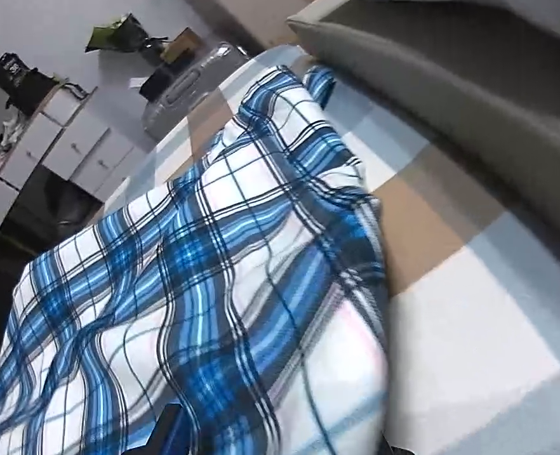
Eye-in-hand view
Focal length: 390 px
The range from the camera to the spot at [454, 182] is 168 mm.
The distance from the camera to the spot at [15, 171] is 1448 mm.
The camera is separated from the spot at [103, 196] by 1656 mm.
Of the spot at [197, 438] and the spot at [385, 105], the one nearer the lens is the spot at [197, 438].
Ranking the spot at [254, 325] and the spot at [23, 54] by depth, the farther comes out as the spot at [23, 54].
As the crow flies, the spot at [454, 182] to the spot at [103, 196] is 1730 mm.
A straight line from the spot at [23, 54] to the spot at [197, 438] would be 2024 mm long.
